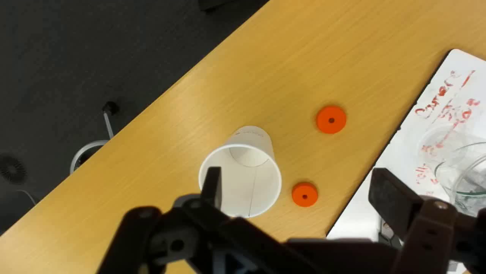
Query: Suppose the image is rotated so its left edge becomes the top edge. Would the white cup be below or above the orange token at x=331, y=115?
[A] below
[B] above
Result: B
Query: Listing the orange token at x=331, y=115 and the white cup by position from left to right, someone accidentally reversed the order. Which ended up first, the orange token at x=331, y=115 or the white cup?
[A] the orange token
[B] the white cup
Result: A
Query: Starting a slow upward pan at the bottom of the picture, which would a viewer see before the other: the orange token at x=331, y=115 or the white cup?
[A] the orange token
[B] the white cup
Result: B
